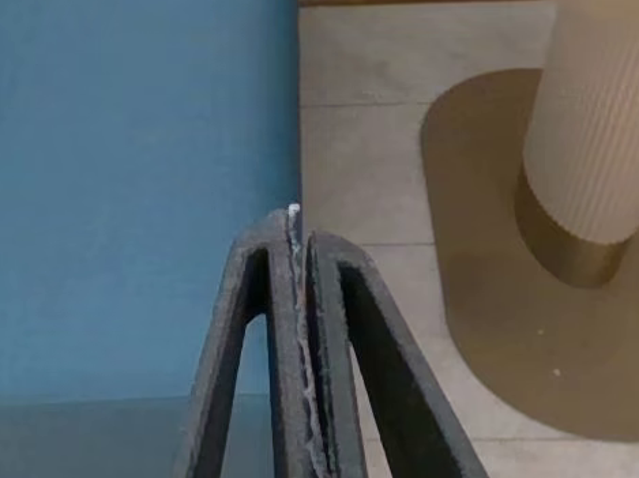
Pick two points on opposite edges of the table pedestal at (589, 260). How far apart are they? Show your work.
Physical span ≈ 48.6 cm
Endpoints: (555, 27), (615, 438)
Apparent span = sqrt((615 - 555)^2 + (438 - 27)^2) = 415 px
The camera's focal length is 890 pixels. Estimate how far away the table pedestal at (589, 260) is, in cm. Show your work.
Depth = focal length * physical span / apparent span = 890 * 48.6 / 415 = 104.2 cm
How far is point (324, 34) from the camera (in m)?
1.55
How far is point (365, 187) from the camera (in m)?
1.30
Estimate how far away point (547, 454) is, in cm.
102.1
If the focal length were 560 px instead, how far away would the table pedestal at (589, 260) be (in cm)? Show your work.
Depth = focal length * physical span / apparent span = 560 * 48.6 / 415 = 65.6 cm
